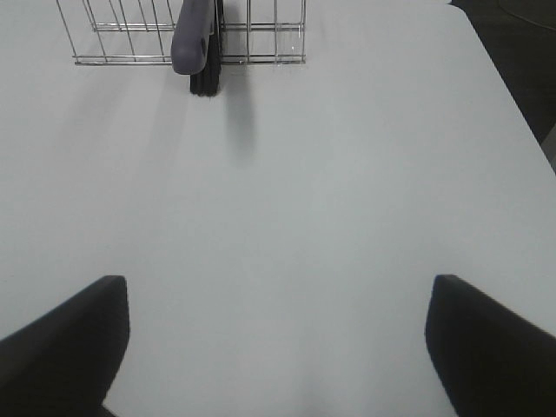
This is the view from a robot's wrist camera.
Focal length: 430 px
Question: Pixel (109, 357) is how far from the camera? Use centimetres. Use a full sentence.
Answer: Pixel (109, 357) sits 10.7 centimetres from the camera.

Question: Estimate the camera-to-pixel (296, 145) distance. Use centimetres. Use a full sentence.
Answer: Relative to the camera, pixel (296, 145) sits at a depth of 47.7 centimetres.

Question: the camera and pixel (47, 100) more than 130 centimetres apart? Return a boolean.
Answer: false

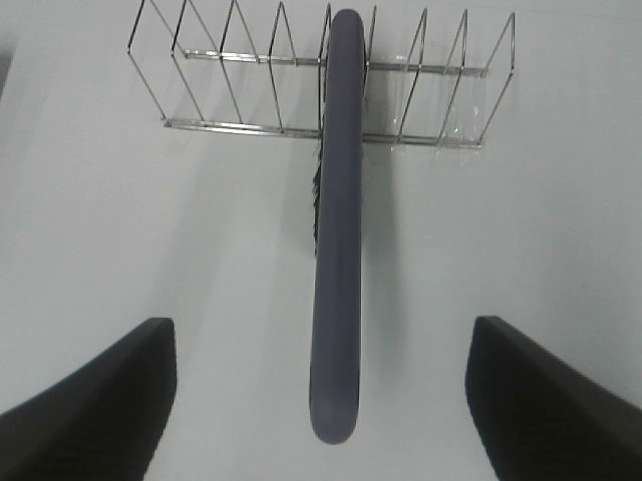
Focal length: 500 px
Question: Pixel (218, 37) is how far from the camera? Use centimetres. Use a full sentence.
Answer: Pixel (218, 37) sits 51.1 centimetres from the camera.

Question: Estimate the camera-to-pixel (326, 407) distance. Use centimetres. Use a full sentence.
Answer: Relative to the camera, pixel (326, 407) sits at a depth of 25.7 centimetres.

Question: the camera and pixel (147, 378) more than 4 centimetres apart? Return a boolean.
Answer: true

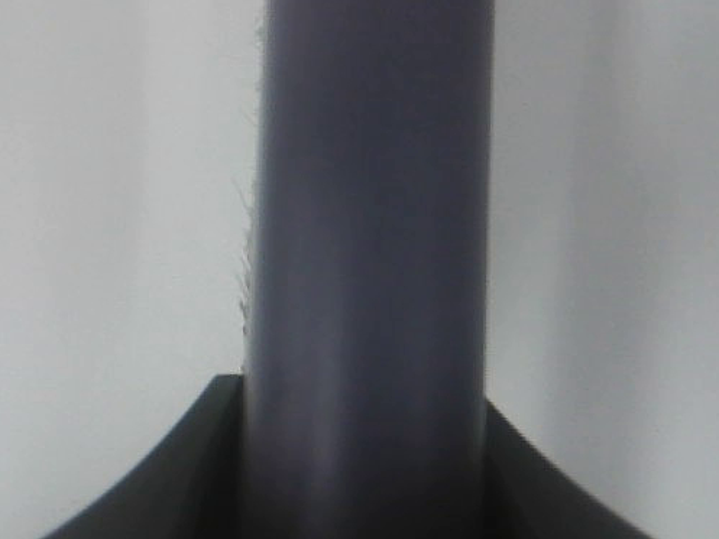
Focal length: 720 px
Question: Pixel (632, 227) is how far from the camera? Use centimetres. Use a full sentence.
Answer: Pixel (632, 227) sits 27.3 centimetres from the camera.

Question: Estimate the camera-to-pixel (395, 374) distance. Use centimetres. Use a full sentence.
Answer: Relative to the camera, pixel (395, 374) sits at a depth of 9.8 centimetres.

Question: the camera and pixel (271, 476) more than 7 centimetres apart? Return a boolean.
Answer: true

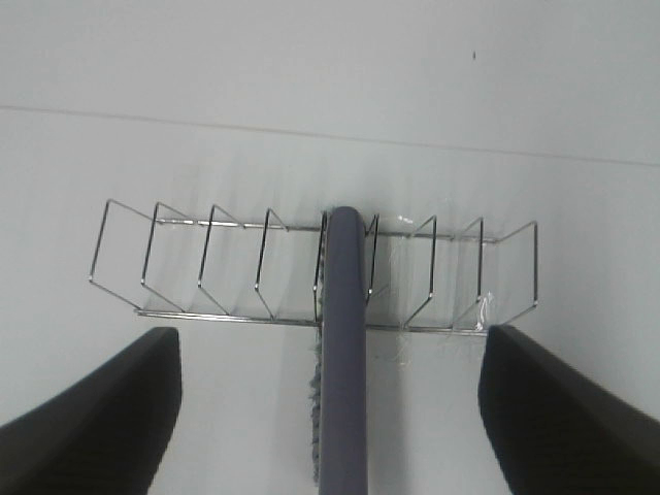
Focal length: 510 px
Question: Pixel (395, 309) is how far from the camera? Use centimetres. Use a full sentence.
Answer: Pixel (395, 309) sits 43.4 centimetres from the camera.

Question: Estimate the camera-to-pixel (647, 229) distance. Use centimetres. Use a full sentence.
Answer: Relative to the camera, pixel (647, 229) sits at a depth of 44.8 centimetres.

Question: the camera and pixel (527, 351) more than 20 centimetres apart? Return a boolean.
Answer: false

